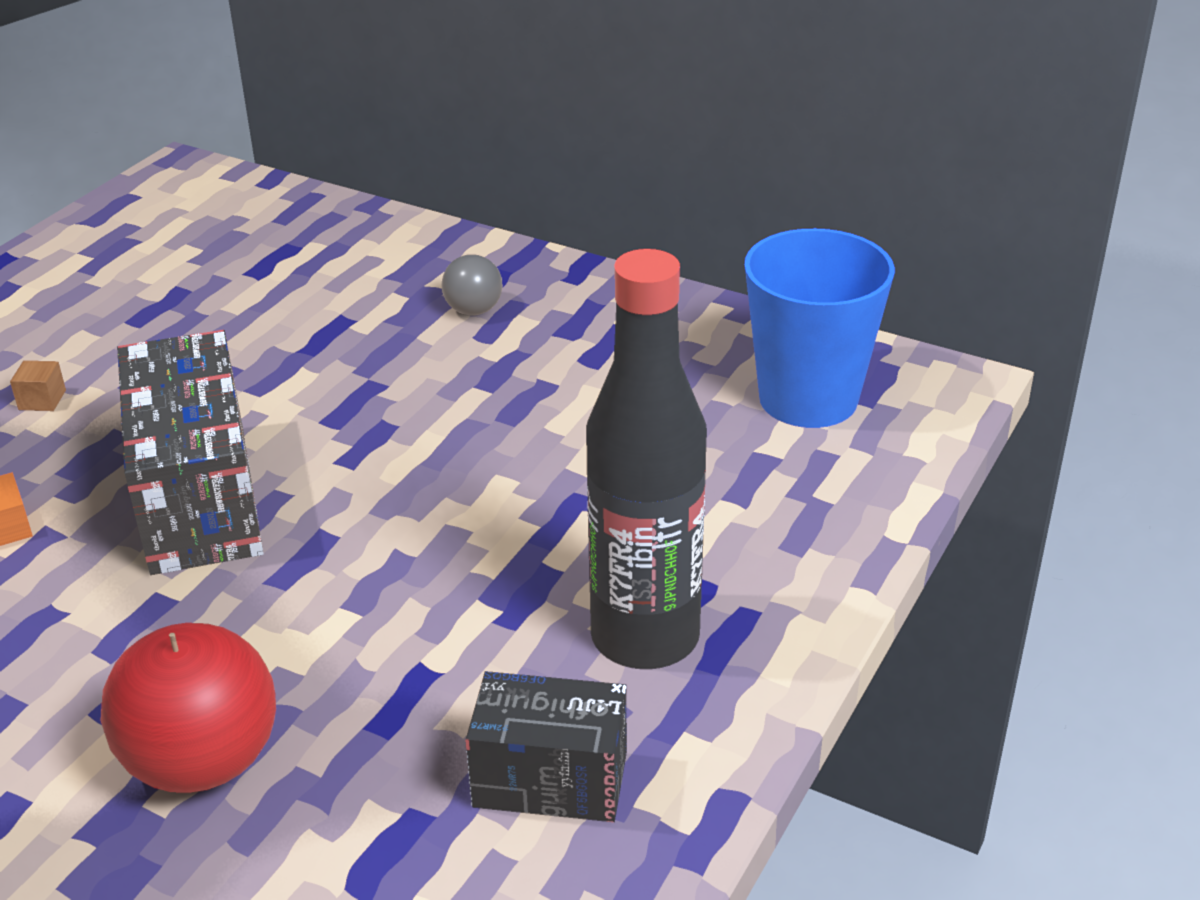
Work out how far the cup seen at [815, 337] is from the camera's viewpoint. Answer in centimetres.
96
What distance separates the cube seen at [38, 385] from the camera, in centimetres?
103
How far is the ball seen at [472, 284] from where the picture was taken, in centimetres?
110
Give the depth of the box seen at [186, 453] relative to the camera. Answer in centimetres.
88
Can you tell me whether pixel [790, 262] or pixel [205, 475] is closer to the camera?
pixel [205, 475]
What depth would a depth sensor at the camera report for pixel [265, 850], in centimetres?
75
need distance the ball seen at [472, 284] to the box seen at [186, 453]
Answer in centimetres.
29
